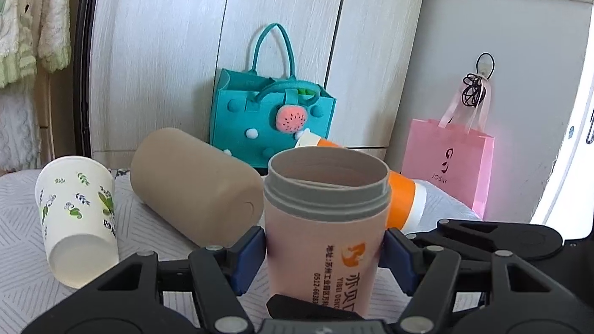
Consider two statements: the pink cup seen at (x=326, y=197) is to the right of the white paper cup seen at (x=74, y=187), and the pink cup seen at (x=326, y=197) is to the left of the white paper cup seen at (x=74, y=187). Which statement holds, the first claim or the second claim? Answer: The first claim.
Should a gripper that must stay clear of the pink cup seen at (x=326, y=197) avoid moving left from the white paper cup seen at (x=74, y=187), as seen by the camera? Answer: No.
